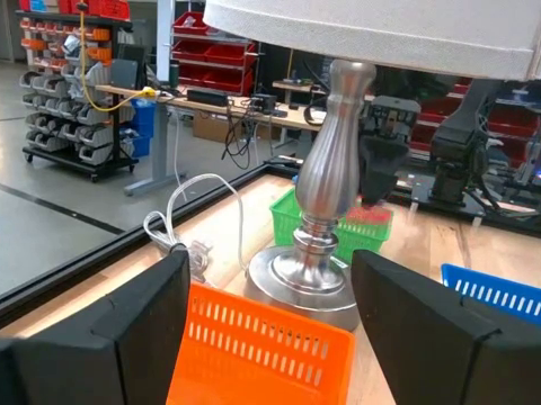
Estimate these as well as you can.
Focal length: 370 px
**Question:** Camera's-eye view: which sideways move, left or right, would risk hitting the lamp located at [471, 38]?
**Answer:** right

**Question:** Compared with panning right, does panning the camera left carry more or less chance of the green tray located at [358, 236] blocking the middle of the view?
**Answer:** less

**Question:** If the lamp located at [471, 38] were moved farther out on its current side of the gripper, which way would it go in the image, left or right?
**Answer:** right

